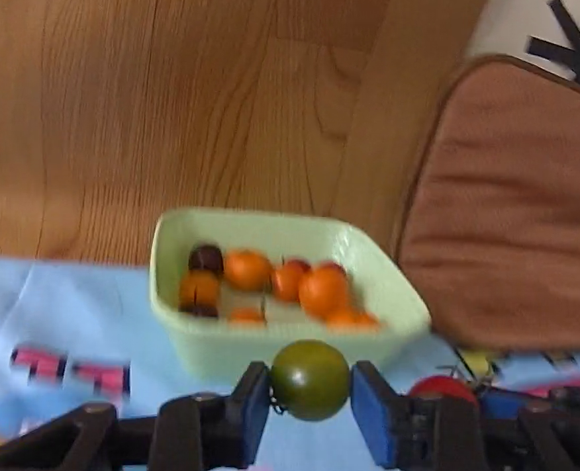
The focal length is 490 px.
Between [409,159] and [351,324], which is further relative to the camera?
[409,159]

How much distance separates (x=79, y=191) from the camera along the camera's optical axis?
0.40 metres

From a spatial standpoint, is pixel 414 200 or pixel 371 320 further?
pixel 414 200

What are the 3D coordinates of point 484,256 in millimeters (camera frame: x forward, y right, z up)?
(484, 201, -21)

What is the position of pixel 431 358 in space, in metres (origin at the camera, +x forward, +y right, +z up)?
(0.341, 0.102, -0.090)

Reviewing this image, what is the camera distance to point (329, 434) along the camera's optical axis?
0.855 feet

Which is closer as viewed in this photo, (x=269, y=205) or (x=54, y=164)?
(x=54, y=164)

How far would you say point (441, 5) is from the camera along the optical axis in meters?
0.36

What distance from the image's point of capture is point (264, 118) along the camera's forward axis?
1.339ft

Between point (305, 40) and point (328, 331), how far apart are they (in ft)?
0.76

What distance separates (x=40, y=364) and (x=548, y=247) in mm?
511

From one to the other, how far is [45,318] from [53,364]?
50 millimetres

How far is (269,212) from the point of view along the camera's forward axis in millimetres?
451

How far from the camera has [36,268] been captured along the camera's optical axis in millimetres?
355

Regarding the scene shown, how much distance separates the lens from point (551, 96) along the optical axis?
1.401ft

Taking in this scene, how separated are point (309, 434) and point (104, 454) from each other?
7.83 inches

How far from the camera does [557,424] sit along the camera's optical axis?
80mm
